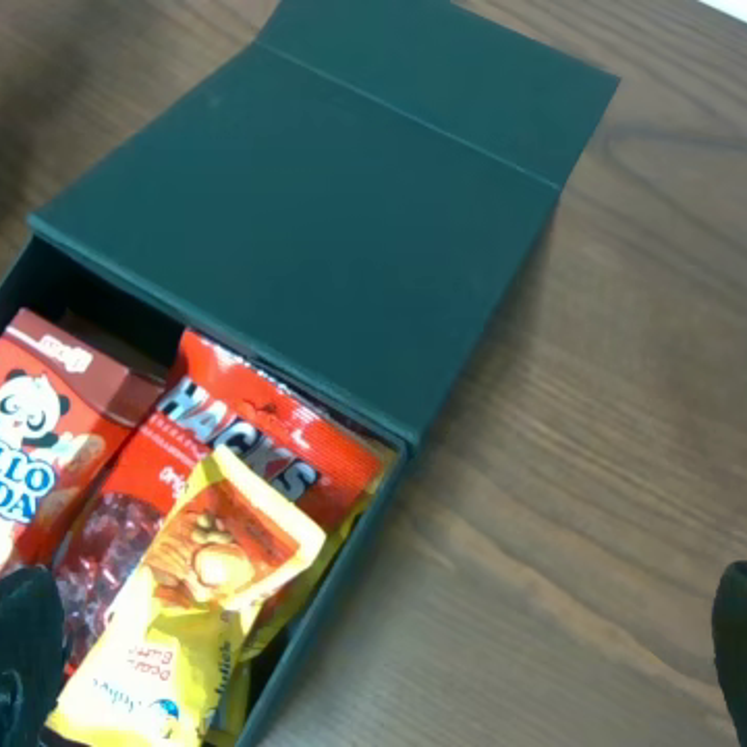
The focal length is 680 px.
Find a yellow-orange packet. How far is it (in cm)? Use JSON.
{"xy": [239, 540], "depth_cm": 26.3}
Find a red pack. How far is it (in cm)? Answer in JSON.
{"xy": [48, 407], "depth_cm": 28.5}
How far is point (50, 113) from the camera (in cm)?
39.9
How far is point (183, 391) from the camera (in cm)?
32.0
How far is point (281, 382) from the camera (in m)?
0.312
